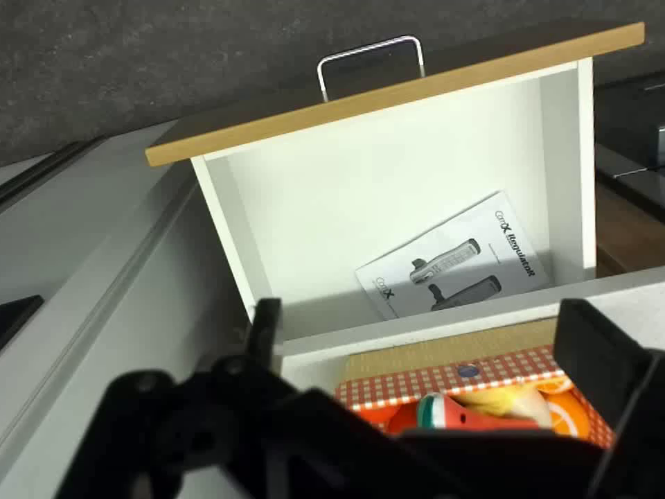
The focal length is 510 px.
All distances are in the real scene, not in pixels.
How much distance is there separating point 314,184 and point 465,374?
0.293m

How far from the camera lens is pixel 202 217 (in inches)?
33.06

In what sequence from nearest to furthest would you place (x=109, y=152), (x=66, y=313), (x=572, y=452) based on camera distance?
(x=572, y=452) → (x=66, y=313) → (x=109, y=152)

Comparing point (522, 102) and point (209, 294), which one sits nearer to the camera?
point (522, 102)

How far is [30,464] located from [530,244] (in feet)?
1.876

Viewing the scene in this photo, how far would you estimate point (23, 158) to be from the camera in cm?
137.2

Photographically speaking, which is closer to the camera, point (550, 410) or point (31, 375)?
point (31, 375)

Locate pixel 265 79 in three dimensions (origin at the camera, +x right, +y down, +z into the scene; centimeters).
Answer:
(-16.4, -41.6, 123.9)

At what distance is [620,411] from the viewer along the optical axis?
0.124 m

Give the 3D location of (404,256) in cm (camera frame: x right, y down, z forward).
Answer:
(9.3, 0.9, 66.0)

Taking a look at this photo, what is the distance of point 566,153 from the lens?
0.536 meters

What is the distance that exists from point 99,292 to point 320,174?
0.280m

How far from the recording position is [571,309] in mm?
149

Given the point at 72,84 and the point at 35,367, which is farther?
the point at 72,84

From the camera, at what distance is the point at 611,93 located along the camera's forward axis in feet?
3.381

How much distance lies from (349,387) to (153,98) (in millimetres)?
1068

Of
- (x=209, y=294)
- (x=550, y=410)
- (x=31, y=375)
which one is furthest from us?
(x=209, y=294)

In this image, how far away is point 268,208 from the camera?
2.093 feet

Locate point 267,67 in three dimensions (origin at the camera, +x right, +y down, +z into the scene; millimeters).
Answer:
(-157, -440, 1225)

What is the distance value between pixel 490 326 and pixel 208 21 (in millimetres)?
1020

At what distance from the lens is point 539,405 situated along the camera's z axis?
47.7 cm

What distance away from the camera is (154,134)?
111.9cm

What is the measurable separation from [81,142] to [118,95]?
0.167 metres
